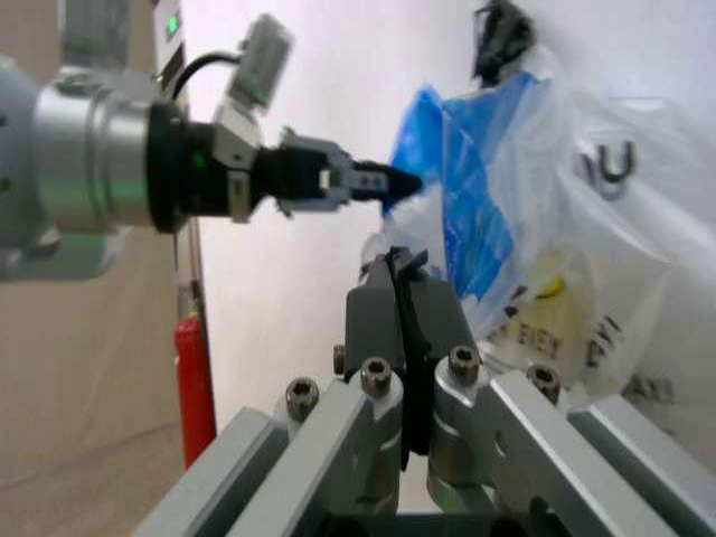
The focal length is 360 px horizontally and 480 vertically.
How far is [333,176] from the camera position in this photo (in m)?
0.271

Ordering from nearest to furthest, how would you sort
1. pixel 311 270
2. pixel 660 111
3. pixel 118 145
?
pixel 118 145 < pixel 660 111 < pixel 311 270

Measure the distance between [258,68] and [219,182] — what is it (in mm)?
68

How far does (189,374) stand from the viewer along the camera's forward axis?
0.918 m

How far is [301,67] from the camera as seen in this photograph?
25.06 inches

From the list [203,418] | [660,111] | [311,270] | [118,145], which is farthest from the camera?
[203,418]

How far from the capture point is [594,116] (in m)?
0.338

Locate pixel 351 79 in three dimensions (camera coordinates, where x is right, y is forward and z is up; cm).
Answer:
(-0.4, 56.6, 22.6)

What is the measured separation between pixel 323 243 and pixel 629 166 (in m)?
0.437

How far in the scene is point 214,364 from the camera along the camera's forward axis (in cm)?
90.6

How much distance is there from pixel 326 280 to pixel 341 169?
14.31 inches

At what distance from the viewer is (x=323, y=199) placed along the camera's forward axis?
0.274m

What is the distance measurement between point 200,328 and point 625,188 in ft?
2.985

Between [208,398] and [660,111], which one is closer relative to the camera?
[660,111]

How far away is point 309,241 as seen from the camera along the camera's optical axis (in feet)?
2.135

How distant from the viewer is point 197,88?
87.9 cm

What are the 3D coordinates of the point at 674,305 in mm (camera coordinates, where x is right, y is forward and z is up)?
(232, 260, -18)

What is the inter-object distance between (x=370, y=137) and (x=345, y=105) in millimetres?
68

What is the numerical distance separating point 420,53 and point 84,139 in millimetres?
399

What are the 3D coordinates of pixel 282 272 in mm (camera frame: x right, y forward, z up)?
(-140, 707, 0)

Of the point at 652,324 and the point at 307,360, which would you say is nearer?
the point at 652,324

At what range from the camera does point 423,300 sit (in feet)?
0.379

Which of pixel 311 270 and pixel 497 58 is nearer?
pixel 497 58
